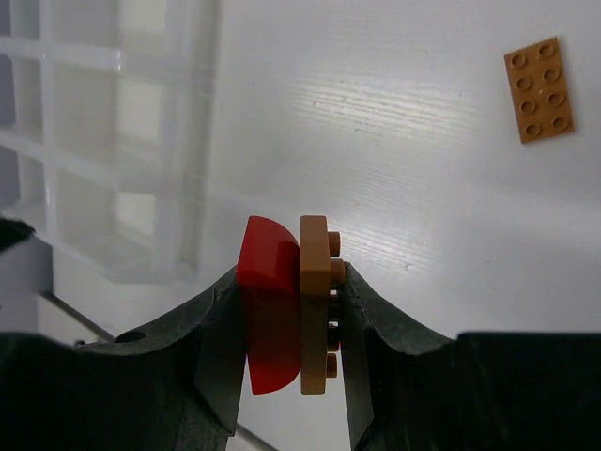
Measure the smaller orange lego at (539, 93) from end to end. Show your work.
Physical size ≈ 6.3 cm
Edges: (530, 46), (548, 137)
Apparent size = √((548 - 530)² + (137 - 46)²) = 93 px
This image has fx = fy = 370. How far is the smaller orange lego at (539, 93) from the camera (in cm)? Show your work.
Depth = focal length · physical size / apparent size = 370 · 6.3 / 93 = 25.1 cm
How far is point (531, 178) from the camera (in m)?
0.266
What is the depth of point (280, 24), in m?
0.349
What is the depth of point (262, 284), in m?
0.115
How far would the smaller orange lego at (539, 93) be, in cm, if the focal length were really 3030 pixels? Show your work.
Depth = focal length · physical size / apparent size = 3030 · 6.3 / 93 = 205.3 cm
